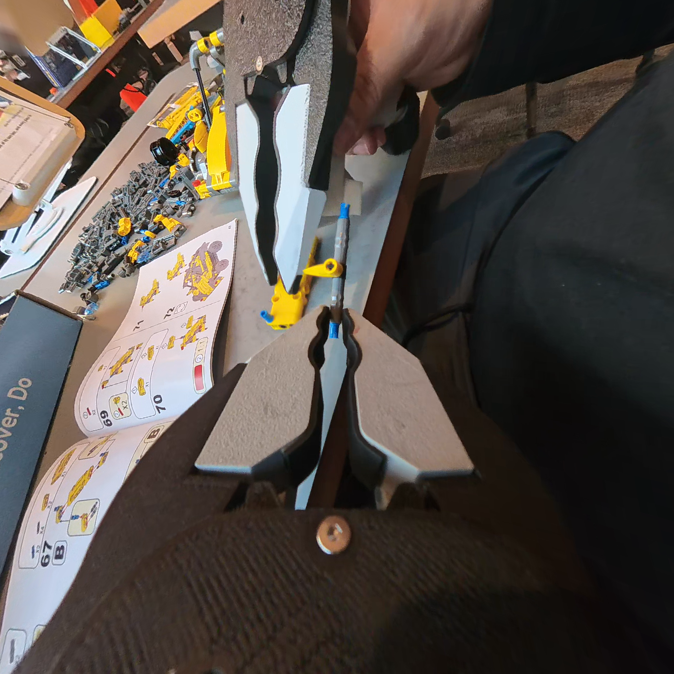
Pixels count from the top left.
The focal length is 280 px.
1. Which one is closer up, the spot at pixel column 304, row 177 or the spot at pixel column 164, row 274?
spot at pixel column 304, row 177
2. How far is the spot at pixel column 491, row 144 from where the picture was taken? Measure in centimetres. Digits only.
108.9
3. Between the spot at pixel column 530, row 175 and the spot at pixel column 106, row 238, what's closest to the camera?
spot at pixel column 530, row 175
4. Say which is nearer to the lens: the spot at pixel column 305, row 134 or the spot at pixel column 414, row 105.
spot at pixel column 305, row 134
